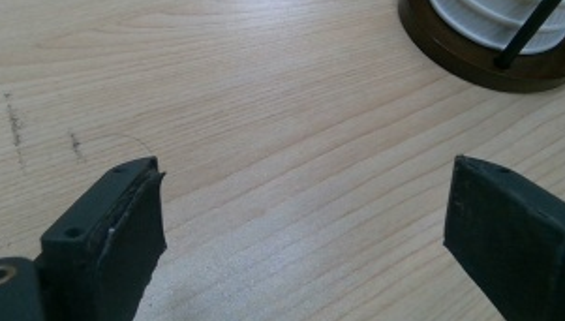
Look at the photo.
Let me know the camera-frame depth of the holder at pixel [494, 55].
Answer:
~8.4 inches
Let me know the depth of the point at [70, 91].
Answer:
~7.0 inches
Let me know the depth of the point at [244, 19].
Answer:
~8.6 inches
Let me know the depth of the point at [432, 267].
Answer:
~6.2 inches
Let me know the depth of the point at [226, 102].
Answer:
~7.3 inches
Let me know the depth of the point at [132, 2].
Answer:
~8.4 inches
